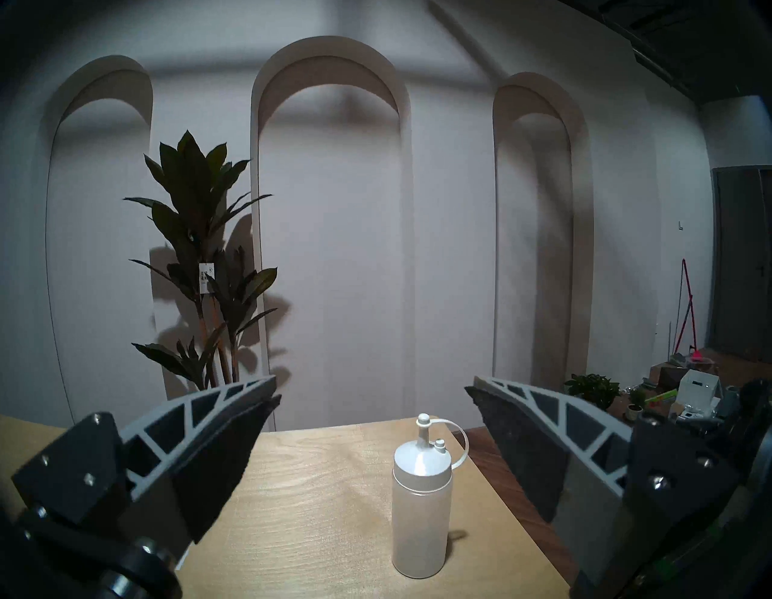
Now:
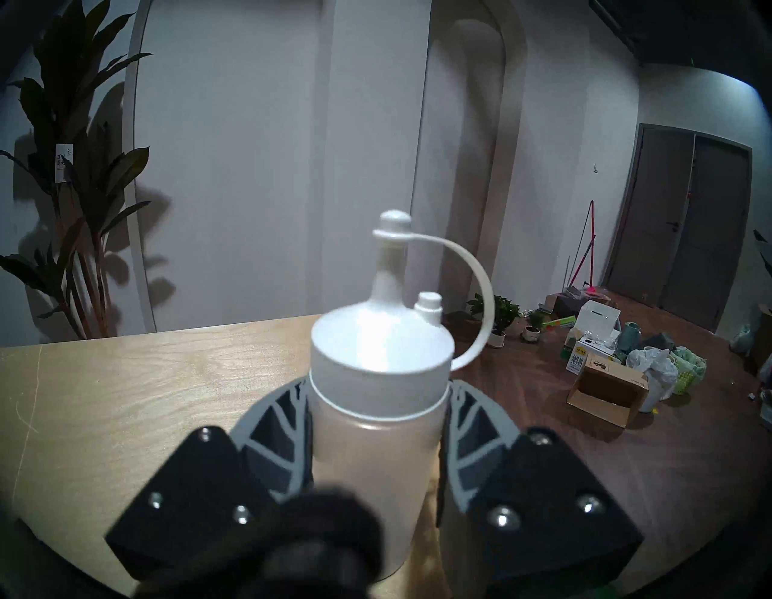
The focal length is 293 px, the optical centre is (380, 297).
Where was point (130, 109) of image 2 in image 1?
[257, 234]
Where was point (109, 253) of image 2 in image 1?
[242, 347]
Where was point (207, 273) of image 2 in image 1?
[318, 362]
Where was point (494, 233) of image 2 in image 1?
[585, 310]
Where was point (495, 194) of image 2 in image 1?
[580, 271]
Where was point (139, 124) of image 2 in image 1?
[263, 244]
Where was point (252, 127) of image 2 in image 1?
[354, 243]
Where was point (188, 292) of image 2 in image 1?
[304, 378]
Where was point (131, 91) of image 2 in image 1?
[257, 220]
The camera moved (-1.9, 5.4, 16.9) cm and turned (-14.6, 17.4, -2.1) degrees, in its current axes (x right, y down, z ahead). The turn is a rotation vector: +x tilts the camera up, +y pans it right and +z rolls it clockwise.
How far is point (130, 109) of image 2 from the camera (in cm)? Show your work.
In image 1: (257, 234)
Lens distortion: too large to triangulate
Estimated depth ≈ 92.4 cm
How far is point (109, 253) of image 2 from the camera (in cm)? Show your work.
In image 1: (242, 347)
Lens distortion: too large to triangulate
Estimated depth ≈ 98.4 cm
